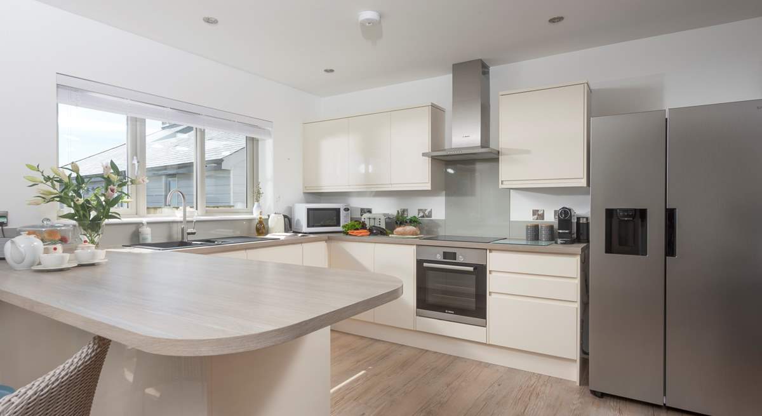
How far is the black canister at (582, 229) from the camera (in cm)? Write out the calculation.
Edge pixels: (582, 216), (582, 243)
Actual size ≈ 20.4 cm
Apparent size = 243 − 216 = 27 px
Focal length ≈ 400 px
Depth = focal length × actual size / apparent size = 400 × 20.4 / 27 = 302.2 cm
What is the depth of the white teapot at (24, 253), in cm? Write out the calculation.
Edge pixels: (3, 251), (43, 251)
Actual size ≈ 15.1 cm
Apparent size = 43 − 3 = 40 px
Depth = focal length × actual size / apparent size = 400 × 15.1 / 40 = 151.0 cm
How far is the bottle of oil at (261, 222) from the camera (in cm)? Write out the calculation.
Edge pixels: (259, 211), (261, 236)
Actual size ≈ 23.7 cm
Apparent size = √((261 − 259)² + (236 − 211)²) = 25 px
Depth = focal length × actual size / apparent size = 400 × 23.7 / 25 = 379.2 cm
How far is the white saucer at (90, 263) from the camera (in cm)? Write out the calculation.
Edge pixels: (76, 265), (108, 260)
Actual size ≈ 13.1 cm
Apparent size = √((108 − 76)² + (265 − 260)²) = 32 px
Depth = focal length × actual size / apparent size = 400 × 13.1 / 32 = 163.8 cm
